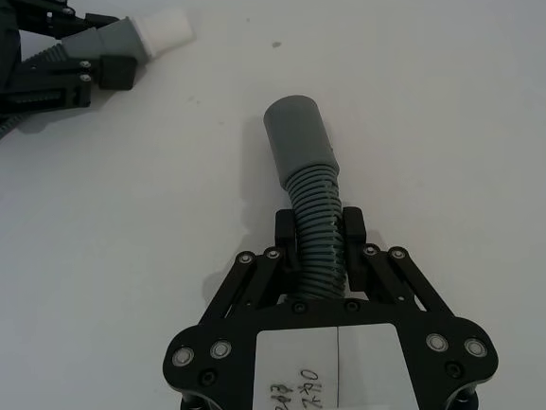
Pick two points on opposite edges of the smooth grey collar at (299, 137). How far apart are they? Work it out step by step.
Actual span: about 2.6 cm
Edge pixels: (271, 145), (325, 131)
Apparent span = sqrt((325 - 271)^2 + (145 - 131)^2) = 56 px
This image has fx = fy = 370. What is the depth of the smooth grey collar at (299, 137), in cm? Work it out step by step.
Distance = focal length * actual span / apparent span = 370 * 2.6 / 56 = 17.2 cm
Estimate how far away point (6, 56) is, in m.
0.153
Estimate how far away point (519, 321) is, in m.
0.145
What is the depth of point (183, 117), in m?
0.184
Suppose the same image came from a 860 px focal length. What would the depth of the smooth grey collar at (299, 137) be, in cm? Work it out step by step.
Distance = focal length * actual span / apparent span = 860 * 2.6 / 56 = 39.9 cm
